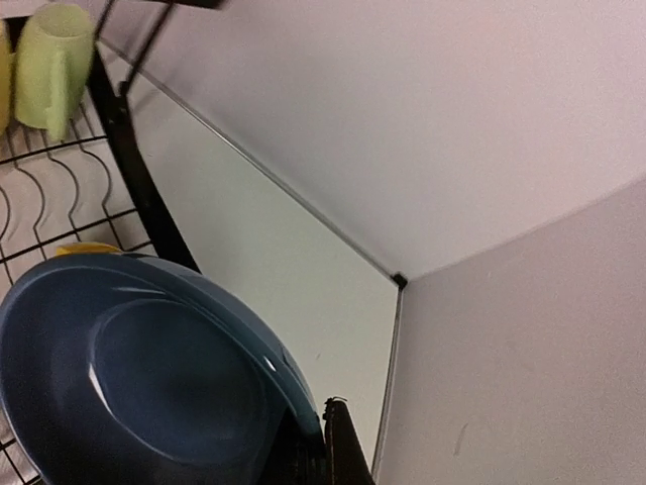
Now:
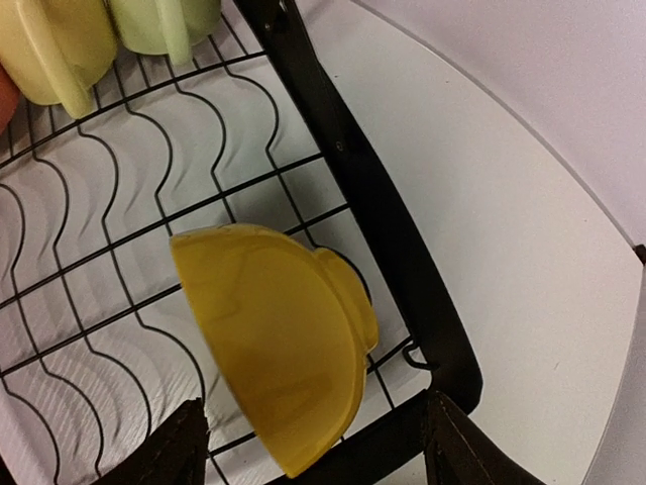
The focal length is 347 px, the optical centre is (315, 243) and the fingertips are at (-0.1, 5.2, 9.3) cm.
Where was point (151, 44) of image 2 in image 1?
[35, 120]
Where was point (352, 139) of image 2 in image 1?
[153, 199]
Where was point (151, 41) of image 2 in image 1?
[36, 118]
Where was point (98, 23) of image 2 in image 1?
[5, 99]
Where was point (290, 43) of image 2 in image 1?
[122, 131]
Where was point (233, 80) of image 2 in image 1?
[83, 154]
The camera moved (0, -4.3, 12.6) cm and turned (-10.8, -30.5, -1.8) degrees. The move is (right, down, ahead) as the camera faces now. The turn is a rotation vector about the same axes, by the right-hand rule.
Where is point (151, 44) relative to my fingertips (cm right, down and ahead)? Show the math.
Same point in image 1: (35, 120)
Lens distortion: too large to triangulate
Depth by eye: about 17.6 cm
Right of the camera: about -10.2 cm
Down from the camera: about -12.4 cm
Offset = (right, down, depth) - fingertips = (-10.2, -12.4, 17.6) - (-0.1, 5.2, 9.3) = (-10.1, -17.6, 8.3) cm
Is that point where the fingertips would close? no
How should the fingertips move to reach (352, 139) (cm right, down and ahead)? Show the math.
Same point in image 1: (153, 199)
Lens distortion: too large to triangulate
Depth by eye: about 17.2 cm
Right of the camera: about 1.9 cm
Down from the camera: about -5.3 cm
Offset = (right, down, depth) - fingertips = (1.9, -5.3, 17.2) - (-0.1, 5.2, 9.3) = (2.0, -10.5, 7.9) cm
Is that point where the fingertips would close? no
